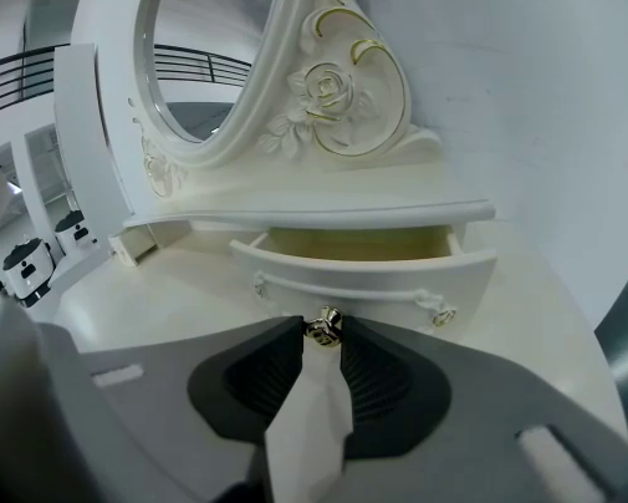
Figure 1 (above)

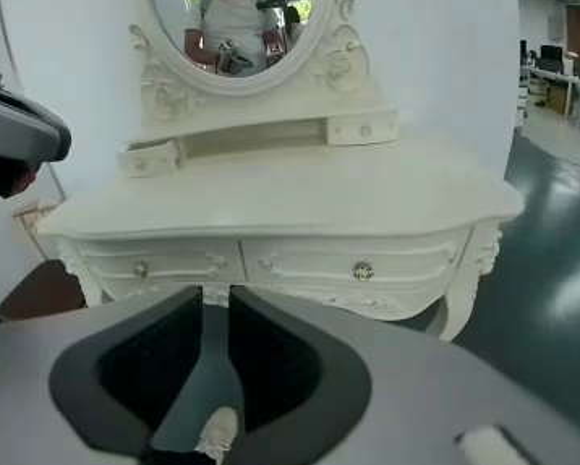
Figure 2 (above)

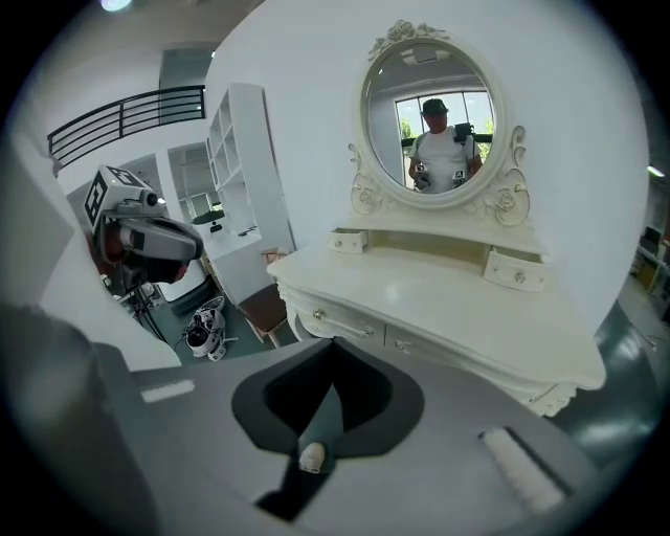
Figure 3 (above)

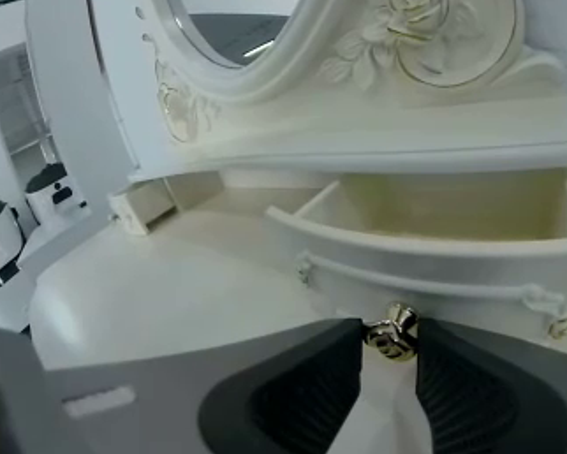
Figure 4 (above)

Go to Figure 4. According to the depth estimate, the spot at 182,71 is 46.5cm from the camera.
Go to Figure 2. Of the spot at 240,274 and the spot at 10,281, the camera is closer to the spot at 240,274.
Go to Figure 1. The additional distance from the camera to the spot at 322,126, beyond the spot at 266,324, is 10.4cm.
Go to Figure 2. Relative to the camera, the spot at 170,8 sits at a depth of 45.2cm.
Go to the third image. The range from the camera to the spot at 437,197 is 46.2cm.
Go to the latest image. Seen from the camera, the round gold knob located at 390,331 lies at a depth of 10.1cm.
